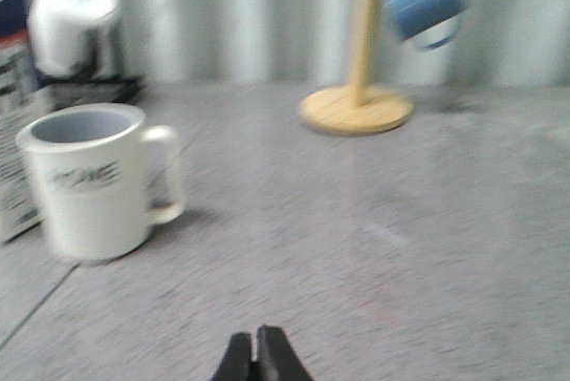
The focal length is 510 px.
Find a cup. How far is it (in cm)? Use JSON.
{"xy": [83, 151], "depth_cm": 34.7}
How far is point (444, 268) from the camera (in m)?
0.371
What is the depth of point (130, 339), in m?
0.326
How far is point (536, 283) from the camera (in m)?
0.351
